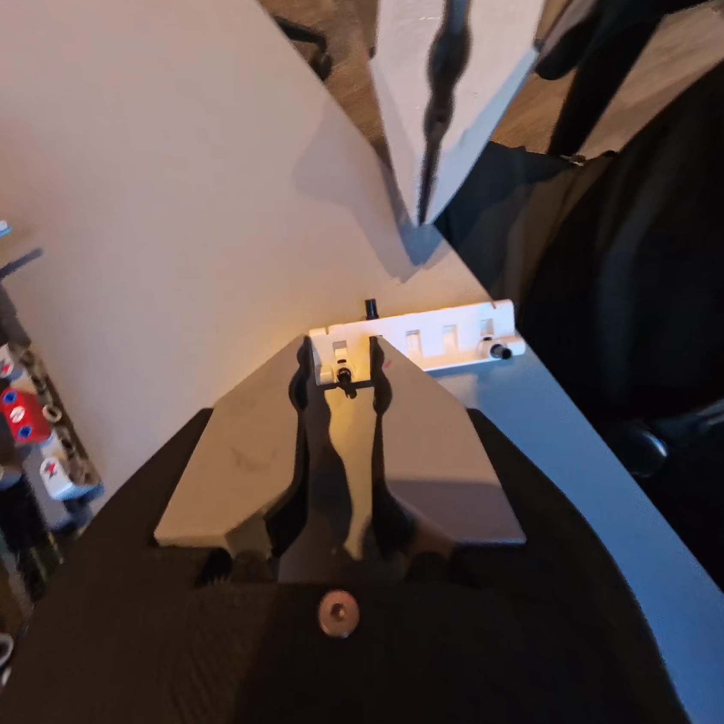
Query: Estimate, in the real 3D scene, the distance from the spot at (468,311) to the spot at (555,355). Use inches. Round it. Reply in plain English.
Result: About 4 inches apart.
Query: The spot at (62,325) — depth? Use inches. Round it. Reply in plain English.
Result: Looks like 6 inches.
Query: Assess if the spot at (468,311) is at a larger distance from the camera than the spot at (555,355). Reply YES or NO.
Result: NO
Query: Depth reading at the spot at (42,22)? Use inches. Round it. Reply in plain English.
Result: The depth is 8 inches.
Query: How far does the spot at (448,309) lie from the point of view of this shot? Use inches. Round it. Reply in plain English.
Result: Close to 6 inches.
